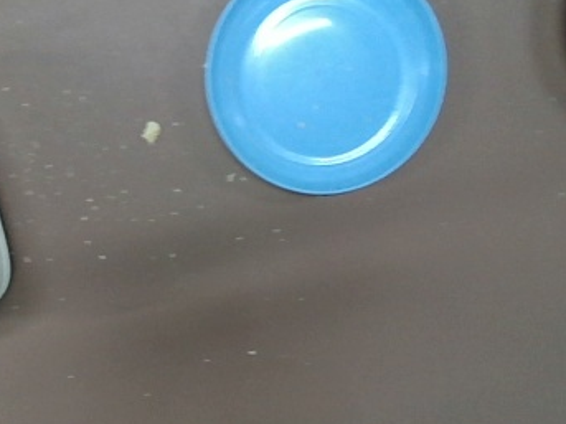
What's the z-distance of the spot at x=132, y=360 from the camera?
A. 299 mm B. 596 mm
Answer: B
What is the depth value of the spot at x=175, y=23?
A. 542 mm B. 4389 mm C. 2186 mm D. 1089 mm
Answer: A
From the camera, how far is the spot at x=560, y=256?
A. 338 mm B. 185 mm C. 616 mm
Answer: C
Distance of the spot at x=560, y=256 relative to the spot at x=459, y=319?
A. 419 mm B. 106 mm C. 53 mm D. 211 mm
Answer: B
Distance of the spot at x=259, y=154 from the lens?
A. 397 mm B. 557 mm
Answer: B
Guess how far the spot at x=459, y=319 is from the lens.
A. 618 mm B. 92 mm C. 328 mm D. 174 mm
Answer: A
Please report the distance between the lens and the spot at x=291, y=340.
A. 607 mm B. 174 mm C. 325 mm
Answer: A
